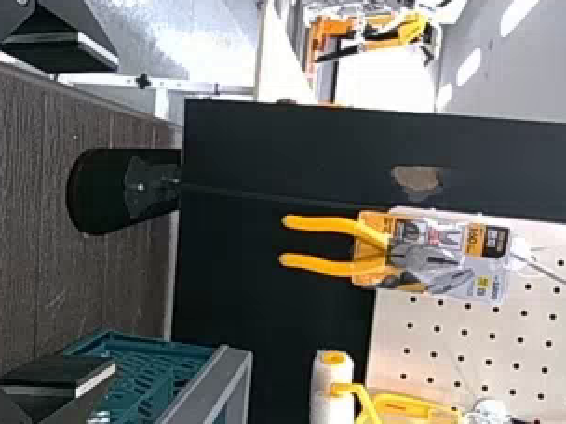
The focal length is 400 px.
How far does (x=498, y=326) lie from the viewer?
1.358ft

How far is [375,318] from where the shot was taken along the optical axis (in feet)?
1.436

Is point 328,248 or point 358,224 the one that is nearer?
point 358,224

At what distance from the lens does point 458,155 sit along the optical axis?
1.560 feet

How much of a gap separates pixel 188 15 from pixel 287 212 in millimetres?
1403

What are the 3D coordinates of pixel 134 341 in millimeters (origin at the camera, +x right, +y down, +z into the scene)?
(-143, 126, 400)

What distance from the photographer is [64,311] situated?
35.0cm

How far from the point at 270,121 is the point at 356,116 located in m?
0.109

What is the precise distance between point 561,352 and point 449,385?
0.122m

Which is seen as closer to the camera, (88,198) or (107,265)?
(88,198)

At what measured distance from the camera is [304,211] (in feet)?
1.672

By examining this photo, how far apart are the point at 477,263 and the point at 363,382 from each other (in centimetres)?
23.3

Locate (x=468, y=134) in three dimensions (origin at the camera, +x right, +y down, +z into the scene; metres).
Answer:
(0.225, -0.094, 0.474)

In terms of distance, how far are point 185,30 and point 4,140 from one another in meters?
1.489

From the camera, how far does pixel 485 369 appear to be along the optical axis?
41.8 centimetres

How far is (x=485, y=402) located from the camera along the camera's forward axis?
418mm

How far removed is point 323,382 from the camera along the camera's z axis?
0.400 meters

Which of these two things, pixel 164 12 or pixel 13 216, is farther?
pixel 164 12

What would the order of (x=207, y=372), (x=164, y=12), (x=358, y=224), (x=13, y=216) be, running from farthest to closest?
(x=164, y=12)
(x=358, y=224)
(x=207, y=372)
(x=13, y=216)

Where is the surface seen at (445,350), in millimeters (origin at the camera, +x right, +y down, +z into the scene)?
(177, 151, 425)

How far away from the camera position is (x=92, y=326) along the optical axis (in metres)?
0.391

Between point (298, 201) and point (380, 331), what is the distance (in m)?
0.185

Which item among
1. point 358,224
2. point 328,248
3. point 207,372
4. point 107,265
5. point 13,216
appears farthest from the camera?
point 328,248
